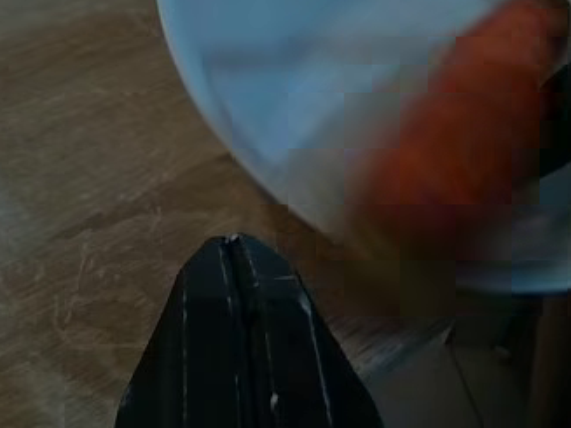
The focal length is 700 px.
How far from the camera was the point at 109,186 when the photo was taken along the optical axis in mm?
203

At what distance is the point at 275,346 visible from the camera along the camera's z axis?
77 mm

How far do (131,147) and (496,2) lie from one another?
12.1 centimetres

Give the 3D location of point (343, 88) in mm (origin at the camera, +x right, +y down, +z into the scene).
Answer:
(16, -37, 206)

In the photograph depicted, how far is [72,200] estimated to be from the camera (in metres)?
0.197

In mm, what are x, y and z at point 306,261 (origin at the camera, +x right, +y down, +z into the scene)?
(5, 13, 192)

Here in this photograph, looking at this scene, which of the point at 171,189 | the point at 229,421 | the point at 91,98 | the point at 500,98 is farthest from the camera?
the point at 91,98

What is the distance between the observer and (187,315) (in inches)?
3.21

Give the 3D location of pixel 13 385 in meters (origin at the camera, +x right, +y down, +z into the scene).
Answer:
(-0.062, 0.040, 0.153)

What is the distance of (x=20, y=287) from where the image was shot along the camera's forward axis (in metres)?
0.173

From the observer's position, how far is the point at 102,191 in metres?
0.201

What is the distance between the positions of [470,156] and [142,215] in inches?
3.50

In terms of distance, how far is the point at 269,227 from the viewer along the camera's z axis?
0.653 ft

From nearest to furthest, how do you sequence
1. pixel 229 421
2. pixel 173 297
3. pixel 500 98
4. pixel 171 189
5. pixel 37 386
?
pixel 229 421, pixel 173 297, pixel 37 386, pixel 500 98, pixel 171 189

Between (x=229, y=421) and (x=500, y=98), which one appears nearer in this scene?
(x=229, y=421)

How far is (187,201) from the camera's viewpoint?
0.203m

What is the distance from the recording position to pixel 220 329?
7.9 cm

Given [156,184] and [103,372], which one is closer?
[103,372]

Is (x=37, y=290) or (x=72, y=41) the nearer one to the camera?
(x=37, y=290)

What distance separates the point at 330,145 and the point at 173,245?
0.051 m

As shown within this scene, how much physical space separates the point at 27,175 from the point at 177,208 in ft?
0.156

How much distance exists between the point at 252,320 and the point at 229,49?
0.128 metres
